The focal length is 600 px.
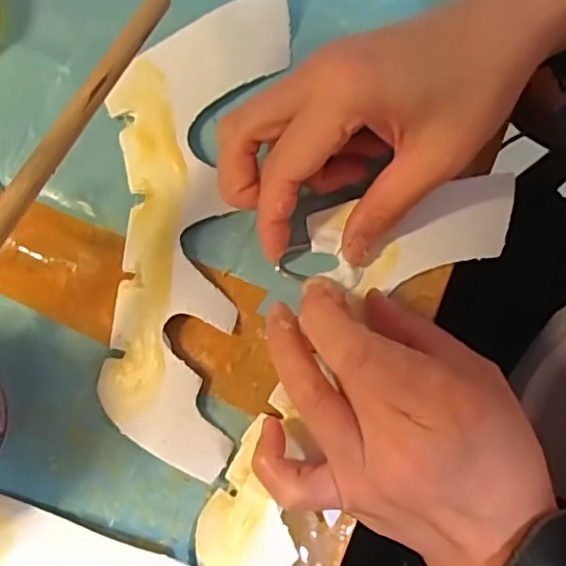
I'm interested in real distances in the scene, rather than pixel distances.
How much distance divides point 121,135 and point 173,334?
0.098m

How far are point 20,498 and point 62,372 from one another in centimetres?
5.3

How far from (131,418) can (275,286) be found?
8.6 cm

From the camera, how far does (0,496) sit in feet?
0.756

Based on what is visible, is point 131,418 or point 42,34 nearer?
point 131,418

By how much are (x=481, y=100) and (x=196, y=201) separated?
124mm

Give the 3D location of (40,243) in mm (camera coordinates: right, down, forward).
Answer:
(-110, -18, 266)

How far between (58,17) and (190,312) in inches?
6.58

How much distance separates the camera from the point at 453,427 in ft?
0.678

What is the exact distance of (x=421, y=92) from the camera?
0.226 meters

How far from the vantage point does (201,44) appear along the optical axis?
0.288 meters

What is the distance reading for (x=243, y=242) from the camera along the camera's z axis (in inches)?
10.90

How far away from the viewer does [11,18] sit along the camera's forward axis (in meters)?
0.291

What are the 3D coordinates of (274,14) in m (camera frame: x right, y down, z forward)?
(-0.005, -0.130, 0.297)

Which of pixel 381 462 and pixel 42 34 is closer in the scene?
pixel 381 462

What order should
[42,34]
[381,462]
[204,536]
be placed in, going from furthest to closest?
1. [42,34]
2. [204,536]
3. [381,462]

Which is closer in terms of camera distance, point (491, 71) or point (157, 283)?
point (491, 71)

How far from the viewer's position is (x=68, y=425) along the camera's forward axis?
247 mm

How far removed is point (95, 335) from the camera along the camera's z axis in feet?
0.843

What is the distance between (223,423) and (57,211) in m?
0.123

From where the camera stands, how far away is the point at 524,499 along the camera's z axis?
23.2 cm

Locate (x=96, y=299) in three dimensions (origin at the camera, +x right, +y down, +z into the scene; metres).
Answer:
(-0.083, 0.007, 0.262)

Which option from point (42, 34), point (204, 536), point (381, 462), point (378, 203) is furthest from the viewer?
point (42, 34)
